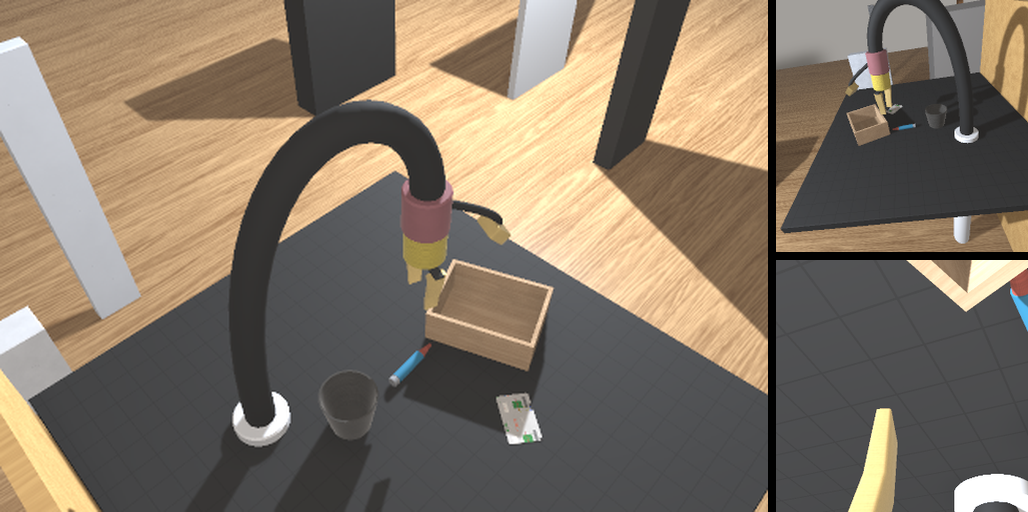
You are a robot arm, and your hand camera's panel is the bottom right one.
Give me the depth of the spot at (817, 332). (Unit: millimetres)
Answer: 280 millimetres
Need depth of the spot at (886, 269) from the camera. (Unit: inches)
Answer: 9.3 inches
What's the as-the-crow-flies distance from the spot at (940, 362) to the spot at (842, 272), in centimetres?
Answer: 9.8 centimetres
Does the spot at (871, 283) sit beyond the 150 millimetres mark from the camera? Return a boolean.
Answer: True
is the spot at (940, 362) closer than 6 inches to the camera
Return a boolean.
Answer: False
